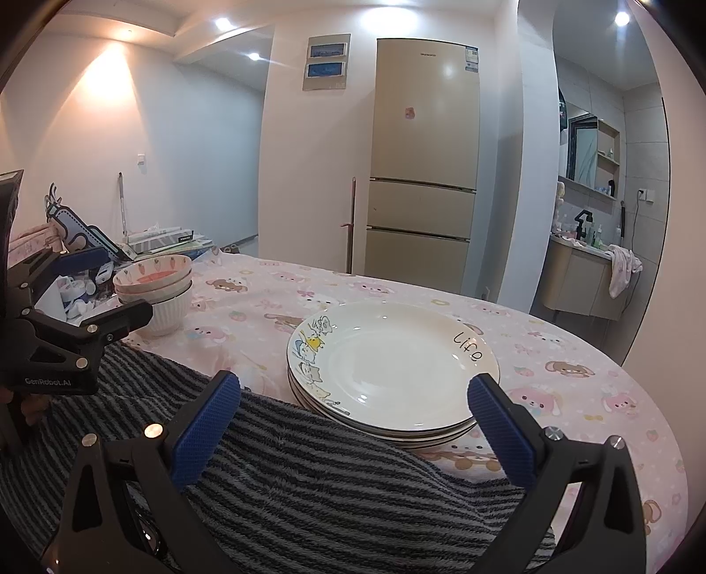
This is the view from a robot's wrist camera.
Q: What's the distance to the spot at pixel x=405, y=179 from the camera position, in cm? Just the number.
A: 116.0
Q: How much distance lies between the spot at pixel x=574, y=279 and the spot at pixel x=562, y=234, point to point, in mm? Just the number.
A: 267
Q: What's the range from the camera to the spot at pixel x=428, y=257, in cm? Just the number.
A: 127.1
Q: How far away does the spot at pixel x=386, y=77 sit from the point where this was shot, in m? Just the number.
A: 0.976
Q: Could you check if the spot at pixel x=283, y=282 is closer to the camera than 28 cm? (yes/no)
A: No.
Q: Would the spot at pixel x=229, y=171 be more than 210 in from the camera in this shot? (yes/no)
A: No.
